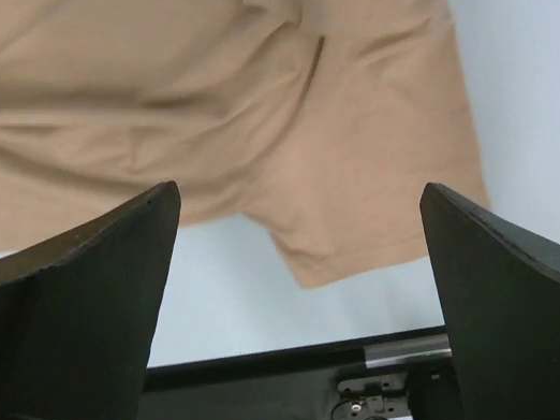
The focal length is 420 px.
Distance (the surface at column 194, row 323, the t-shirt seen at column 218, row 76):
8.8 inches
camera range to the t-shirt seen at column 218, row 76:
12.4 inches
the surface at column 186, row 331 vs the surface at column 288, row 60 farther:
the surface at column 186, row 331
